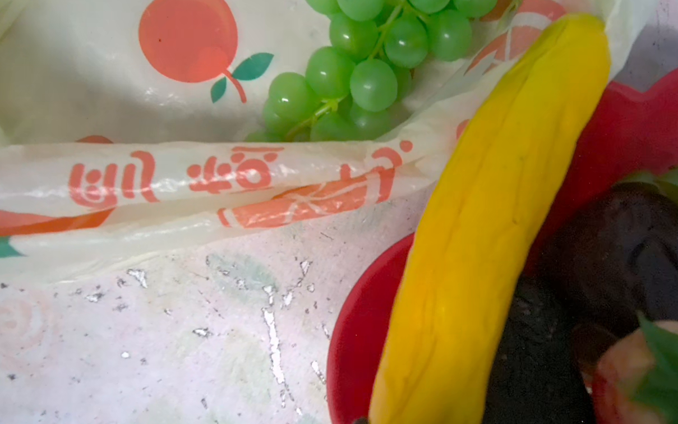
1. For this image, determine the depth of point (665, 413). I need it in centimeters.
8.1
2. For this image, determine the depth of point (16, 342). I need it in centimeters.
20.6
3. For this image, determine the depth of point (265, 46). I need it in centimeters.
19.4
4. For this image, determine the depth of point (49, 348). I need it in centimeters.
20.4
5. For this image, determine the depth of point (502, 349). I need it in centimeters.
12.3
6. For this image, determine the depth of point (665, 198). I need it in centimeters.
12.1
